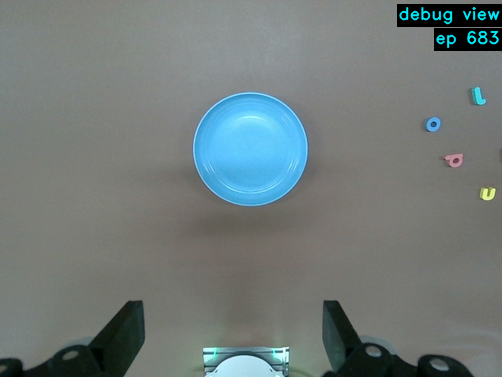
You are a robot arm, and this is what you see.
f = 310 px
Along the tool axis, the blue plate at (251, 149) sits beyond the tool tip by 0.39 m.
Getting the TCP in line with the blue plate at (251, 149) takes 0.01 m to the right and 0.11 m up.
